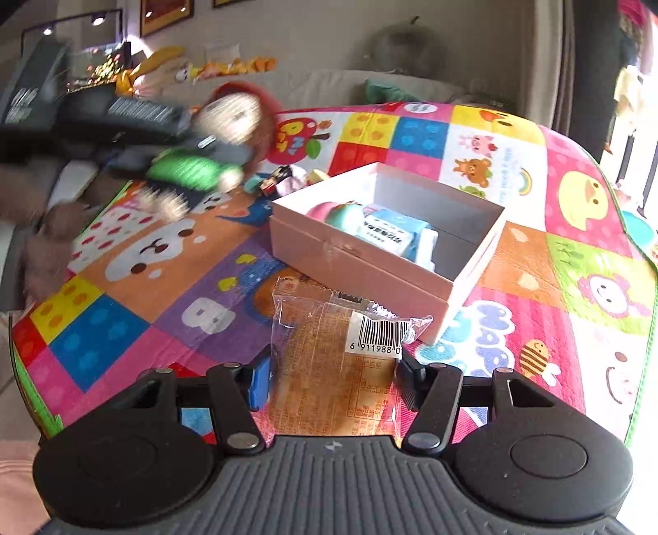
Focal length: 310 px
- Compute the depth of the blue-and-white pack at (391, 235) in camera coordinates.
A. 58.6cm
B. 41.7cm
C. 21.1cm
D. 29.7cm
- D
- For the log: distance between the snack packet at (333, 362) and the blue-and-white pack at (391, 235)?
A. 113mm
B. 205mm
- B
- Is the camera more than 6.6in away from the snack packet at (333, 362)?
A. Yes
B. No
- B
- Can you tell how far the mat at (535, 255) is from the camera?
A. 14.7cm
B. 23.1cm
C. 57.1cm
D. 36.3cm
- D
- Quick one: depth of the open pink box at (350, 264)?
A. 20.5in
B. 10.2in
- B
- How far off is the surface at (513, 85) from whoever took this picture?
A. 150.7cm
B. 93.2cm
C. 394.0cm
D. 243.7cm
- B
